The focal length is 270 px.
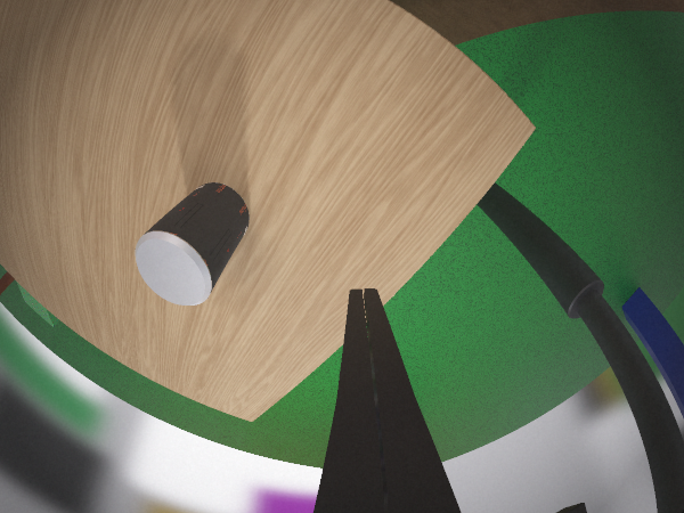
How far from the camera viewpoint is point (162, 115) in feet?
0.671

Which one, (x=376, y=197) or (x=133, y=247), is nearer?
(x=376, y=197)

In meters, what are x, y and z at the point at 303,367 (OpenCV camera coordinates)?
(-0.065, 0.192, 0.434)

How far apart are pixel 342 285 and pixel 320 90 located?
0.715ft

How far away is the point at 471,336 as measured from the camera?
1484 mm

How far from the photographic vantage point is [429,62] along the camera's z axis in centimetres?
18.4

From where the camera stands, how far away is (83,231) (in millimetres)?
281

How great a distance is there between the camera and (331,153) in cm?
23.6

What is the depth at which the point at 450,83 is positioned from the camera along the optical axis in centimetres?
19.3

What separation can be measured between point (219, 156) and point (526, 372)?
261.9 centimetres

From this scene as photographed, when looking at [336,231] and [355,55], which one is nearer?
[355,55]

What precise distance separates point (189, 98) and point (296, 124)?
0.113m

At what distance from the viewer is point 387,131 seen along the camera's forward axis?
22.3cm

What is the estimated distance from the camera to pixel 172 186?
25.0cm

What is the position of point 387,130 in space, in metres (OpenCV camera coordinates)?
(0.041, -0.113, 0.222)

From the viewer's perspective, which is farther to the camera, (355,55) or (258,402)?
(258,402)

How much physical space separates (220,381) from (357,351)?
0.523m
